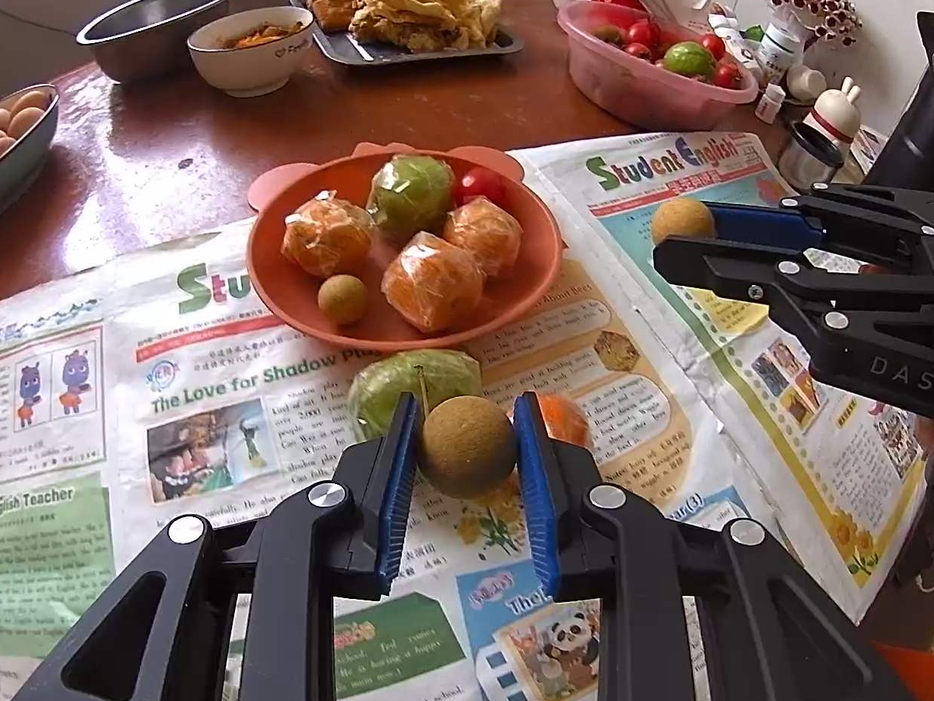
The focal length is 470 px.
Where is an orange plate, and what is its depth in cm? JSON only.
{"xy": [286, 287], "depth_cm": 20.7}
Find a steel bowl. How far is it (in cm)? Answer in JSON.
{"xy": [139, 41], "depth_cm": 30.1}
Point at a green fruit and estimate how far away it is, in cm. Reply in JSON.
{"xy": [689, 58], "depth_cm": 33.3}
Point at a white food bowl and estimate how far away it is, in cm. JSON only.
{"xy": [244, 72], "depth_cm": 31.0}
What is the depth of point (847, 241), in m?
0.14
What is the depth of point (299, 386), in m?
0.19
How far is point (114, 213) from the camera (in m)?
0.25
